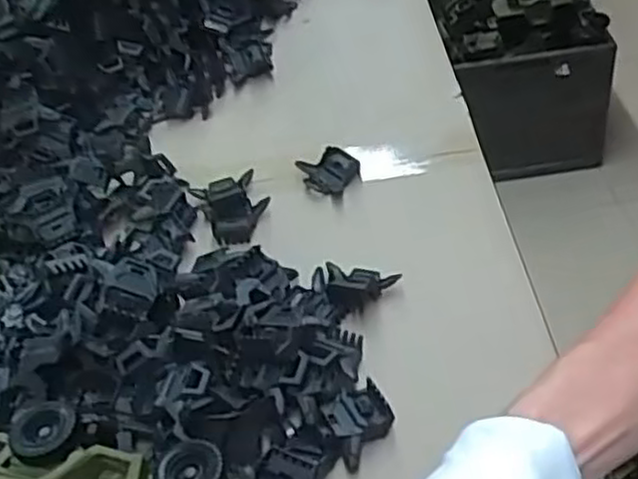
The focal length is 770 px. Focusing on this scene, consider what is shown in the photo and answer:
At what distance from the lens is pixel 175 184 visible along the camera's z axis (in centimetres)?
78.7

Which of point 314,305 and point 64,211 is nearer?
point 314,305

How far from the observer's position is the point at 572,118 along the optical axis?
1671mm

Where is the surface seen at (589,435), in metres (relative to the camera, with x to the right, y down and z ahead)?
(0.113, 0.082, 0.312)

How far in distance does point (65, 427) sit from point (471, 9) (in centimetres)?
136.1

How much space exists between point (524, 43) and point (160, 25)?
0.915 metres

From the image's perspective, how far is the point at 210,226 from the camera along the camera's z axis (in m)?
0.756

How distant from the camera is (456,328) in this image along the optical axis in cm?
81.6

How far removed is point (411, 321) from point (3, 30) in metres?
0.532

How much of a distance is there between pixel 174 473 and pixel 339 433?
4.85 inches

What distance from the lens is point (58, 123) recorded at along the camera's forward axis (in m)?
0.846

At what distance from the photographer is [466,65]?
1.602m

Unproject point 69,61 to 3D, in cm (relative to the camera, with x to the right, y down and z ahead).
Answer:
(-27.8, -19.9, 89.2)

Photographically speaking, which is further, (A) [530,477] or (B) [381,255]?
(B) [381,255]

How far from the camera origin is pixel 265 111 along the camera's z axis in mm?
938

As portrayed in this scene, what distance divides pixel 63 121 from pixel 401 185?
368 mm

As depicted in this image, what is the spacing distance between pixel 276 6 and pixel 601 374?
86.3cm

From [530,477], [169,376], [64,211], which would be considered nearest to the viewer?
[530,477]

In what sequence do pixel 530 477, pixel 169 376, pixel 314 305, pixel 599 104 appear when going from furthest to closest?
pixel 599 104, pixel 314 305, pixel 169 376, pixel 530 477

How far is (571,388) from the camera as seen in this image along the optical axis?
321 mm

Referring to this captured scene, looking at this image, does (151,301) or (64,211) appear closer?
(151,301)

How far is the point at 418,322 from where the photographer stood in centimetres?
81.1

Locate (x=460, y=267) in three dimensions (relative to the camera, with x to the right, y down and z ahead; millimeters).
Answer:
(152, 30, 812)
